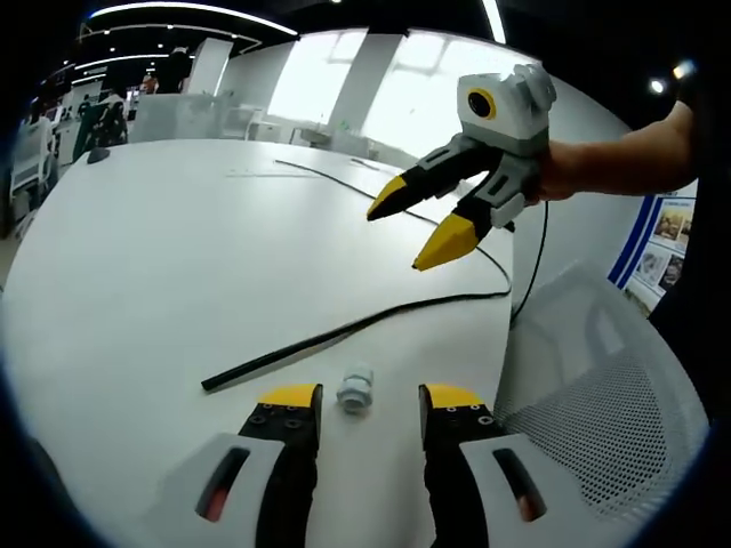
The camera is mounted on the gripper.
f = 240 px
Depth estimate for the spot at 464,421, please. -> approximately 73 millimetres
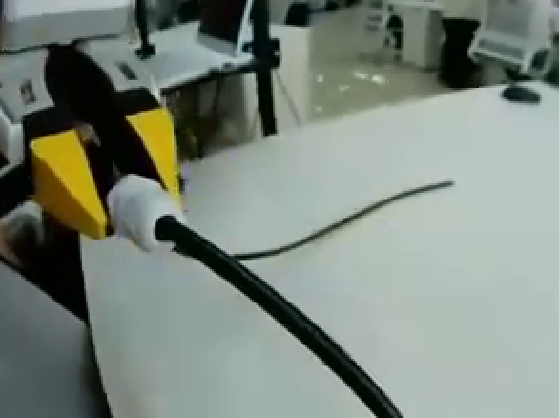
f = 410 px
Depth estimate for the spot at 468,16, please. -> approximately 2687 millimetres
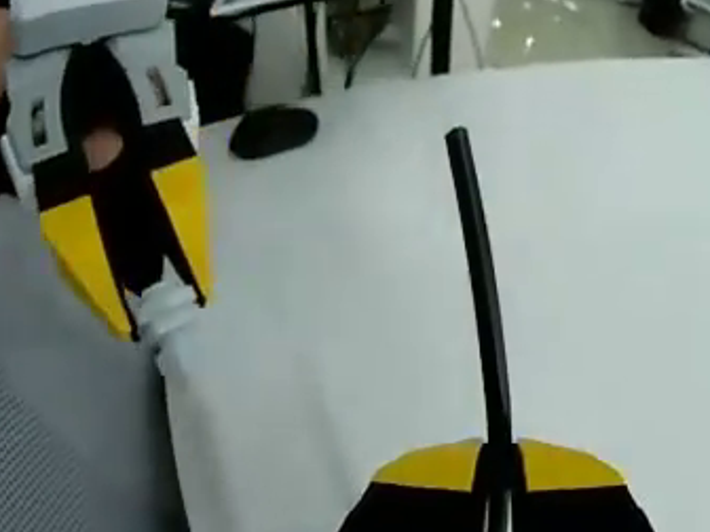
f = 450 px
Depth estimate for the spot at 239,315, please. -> approximately 337 millimetres
